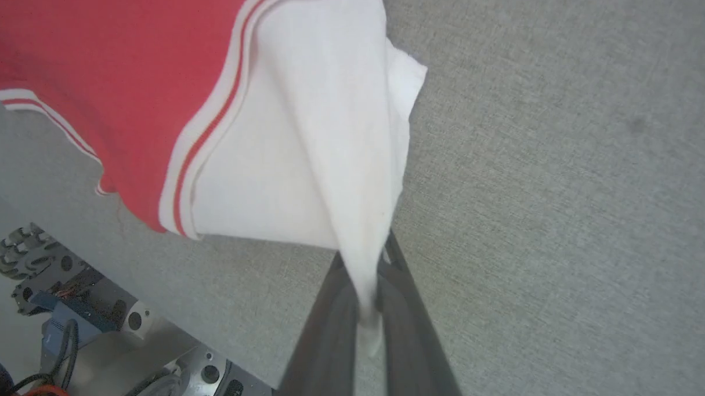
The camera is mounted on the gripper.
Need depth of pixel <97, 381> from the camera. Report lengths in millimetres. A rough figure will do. 318 millimeters
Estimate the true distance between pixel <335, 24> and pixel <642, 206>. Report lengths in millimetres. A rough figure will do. 164 millimeters
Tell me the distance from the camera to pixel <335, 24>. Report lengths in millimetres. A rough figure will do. 112 millimeters
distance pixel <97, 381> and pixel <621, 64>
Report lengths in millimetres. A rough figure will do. 538 millimeters
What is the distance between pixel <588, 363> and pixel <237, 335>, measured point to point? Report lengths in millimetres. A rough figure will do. 188 millimeters
